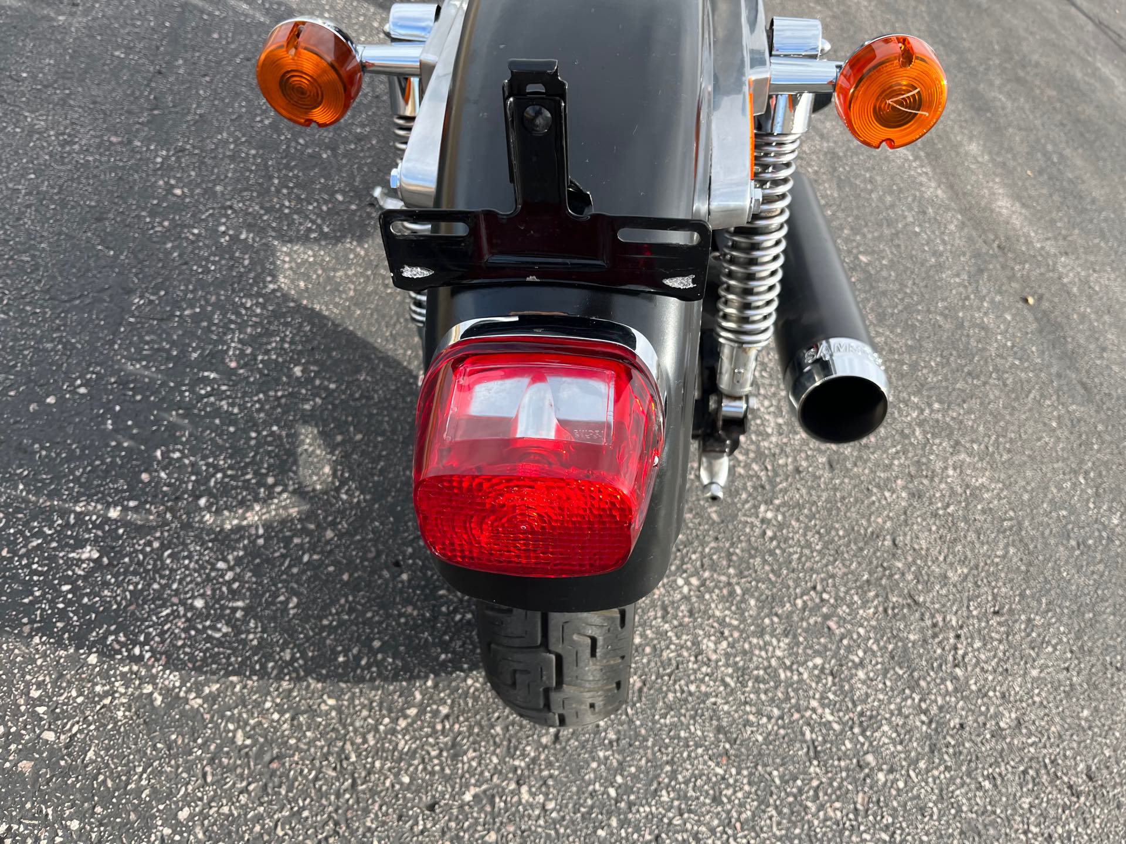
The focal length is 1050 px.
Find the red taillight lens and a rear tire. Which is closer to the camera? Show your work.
Red taillight lens: at (536, 455), depth ~ 56.9 cm
Rear tire: at (558, 662), depth ~ 81.6 cm
Depths: 56.9 < 81.6
Closer to the camera: red taillight lens
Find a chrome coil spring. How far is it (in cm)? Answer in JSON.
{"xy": [757, 250], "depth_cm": 82.9}
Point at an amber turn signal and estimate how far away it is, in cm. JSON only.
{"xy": [891, 91], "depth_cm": 73.7}
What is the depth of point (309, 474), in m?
1.064
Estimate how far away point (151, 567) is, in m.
0.978
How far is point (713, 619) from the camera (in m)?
1.007
